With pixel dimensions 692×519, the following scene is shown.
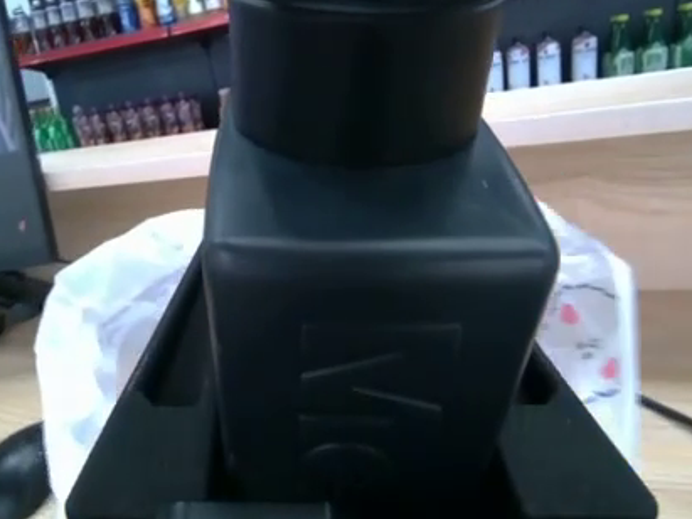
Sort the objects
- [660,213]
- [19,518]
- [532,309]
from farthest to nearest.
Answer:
[660,213], [19,518], [532,309]

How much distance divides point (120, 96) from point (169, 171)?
1.829m

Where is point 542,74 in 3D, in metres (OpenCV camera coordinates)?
(0.567, -0.536, 1.665)

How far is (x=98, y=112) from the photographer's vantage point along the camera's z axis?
1842mm

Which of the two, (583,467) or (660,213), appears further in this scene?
(660,213)

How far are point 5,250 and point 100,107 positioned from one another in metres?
1.602

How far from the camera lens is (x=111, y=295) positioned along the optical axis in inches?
12.99

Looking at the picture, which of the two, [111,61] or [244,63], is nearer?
[244,63]

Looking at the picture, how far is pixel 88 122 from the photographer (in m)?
1.842

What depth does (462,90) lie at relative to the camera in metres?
0.065

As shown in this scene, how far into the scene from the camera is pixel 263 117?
0.065 metres

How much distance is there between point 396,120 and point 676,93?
371 millimetres

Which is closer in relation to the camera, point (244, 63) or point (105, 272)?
point (244, 63)

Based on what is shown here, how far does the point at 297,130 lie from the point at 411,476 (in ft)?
0.153

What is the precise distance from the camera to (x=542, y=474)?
0.234 ft

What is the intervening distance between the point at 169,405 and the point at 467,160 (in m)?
0.054

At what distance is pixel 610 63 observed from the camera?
1635mm

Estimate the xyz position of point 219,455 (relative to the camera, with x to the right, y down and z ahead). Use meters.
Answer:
(-0.017, 0.027, 0.073)

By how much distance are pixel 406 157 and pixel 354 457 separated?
0.038 meters

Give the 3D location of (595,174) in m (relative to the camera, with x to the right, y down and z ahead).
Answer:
(0.199, -0.068, 0.465)

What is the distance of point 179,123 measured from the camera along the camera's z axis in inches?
73.54

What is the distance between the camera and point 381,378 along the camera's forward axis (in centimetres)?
6.3

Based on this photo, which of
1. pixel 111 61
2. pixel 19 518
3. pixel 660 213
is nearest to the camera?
pixel 19 518
